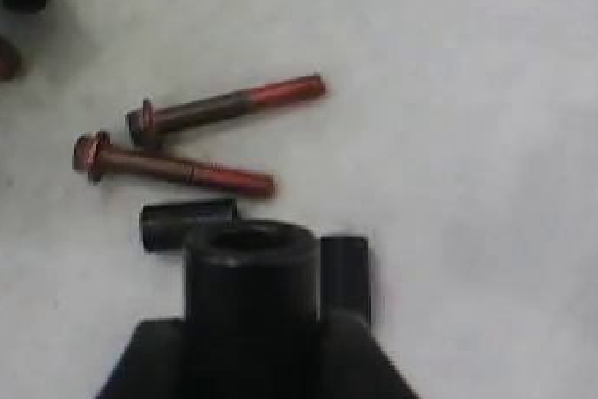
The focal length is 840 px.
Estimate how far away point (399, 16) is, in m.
0.313
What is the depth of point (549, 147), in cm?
29.4
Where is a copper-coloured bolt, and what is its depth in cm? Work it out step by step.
Position in the image: (146, 124)
Opposite edges: (129, 127), (316, 99)
Apparent size = sqrt((316 - 129)^2 + (127 - 99)^2) = 189 px
True size ≈ 7.0 cm
Distance = focal length * true size / apparent size = 840 * 7.0 / 189 = 31.1 cm
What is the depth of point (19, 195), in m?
0.318
